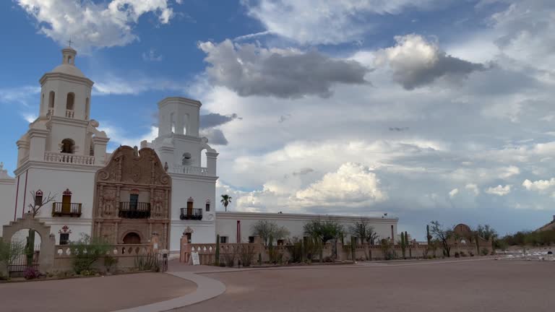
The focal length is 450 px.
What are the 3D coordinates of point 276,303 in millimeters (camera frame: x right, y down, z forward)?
(-31, 4245, 12977)

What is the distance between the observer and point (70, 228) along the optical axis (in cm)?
3366

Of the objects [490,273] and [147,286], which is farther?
[490,273]

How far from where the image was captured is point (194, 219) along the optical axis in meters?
39.3

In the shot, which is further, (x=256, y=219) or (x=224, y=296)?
(x=256, y=219)

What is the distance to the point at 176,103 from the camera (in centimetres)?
4250

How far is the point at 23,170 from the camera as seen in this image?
34656 millimetres

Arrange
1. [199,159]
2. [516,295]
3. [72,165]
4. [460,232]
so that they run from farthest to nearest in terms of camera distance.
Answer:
[460,232]
[199,159]
[72,165]
[516,295]

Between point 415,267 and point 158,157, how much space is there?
2261 cm

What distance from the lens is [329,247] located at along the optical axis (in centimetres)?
3869

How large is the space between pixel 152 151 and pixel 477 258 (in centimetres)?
3274

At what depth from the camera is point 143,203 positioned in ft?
122

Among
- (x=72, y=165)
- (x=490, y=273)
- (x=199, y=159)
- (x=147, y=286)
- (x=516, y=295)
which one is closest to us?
(x=516, y=295)

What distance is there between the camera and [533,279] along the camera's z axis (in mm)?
20641

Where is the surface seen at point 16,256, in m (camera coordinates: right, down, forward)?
(-12.81, 4.96, 22.22)

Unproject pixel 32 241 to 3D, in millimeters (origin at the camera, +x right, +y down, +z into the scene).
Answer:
(-12794, 4479, 23625)

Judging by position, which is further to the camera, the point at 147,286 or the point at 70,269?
the point at 70,269

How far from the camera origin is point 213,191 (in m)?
41.5

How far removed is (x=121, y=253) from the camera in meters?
26.8

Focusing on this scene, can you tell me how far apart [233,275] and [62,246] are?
9627 mm

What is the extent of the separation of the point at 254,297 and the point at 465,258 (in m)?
37.3

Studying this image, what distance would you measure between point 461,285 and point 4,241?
68.9 feet

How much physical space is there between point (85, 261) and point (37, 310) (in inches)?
508
